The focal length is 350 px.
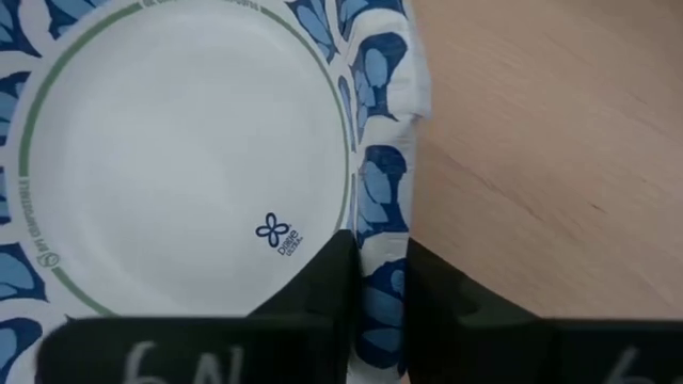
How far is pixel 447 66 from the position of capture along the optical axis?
12.4 centimetres

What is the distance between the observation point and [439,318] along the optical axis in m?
0.07

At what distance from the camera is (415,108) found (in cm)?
7.7

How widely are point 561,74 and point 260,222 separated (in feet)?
0.38

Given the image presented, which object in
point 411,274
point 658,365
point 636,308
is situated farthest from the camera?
point 636,308

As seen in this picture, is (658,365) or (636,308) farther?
(636,308)

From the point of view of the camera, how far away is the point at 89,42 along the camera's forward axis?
131 mm

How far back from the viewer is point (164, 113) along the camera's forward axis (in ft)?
0.43

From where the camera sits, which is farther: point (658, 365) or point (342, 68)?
point (342, 68)

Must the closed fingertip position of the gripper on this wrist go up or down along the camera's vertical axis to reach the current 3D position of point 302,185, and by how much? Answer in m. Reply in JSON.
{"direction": "up", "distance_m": 0.021}

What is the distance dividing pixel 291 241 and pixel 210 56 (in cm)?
7.6

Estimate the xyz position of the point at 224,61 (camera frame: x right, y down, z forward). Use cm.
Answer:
(-4.3, -4.8, 13.0)

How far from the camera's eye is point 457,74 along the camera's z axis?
0.12 metres

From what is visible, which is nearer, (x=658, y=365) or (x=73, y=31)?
(x=658, y=365)

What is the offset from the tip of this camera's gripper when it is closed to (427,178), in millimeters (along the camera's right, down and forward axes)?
(20, -23, 13)

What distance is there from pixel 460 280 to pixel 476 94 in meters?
0.07

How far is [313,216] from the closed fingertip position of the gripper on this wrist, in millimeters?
26

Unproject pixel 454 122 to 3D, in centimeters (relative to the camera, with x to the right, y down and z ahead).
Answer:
(4.0, -2.4, 12.2)

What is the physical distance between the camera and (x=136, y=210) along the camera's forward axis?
131 millimetres

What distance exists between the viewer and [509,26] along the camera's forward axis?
12.2 cm

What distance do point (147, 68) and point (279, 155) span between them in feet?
0.21

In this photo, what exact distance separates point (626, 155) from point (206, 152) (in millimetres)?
145

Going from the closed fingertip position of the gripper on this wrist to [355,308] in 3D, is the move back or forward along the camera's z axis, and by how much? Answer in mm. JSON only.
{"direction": "back", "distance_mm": 23}

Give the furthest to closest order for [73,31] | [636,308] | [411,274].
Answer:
[73,31] → [636,308] → [411,274]

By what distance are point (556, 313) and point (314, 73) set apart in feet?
0.38

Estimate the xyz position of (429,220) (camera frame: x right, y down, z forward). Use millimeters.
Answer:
(31, 10, 120)

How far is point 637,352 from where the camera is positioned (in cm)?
3.5
